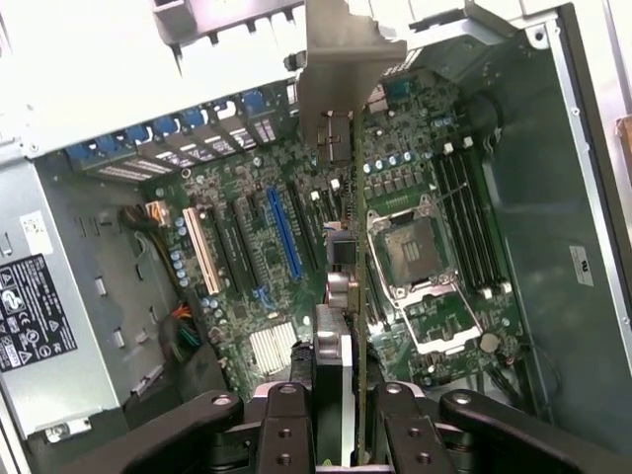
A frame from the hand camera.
- farther object (the gpu at (x=347, y=251) | the motherboard at (x=247, y=296)): the motherboard
- camera range to the spot at (x=609, y=82): 40.9 centimeters
- the spot at (x=205, y=389) depth estimate: 32.5 centimeters
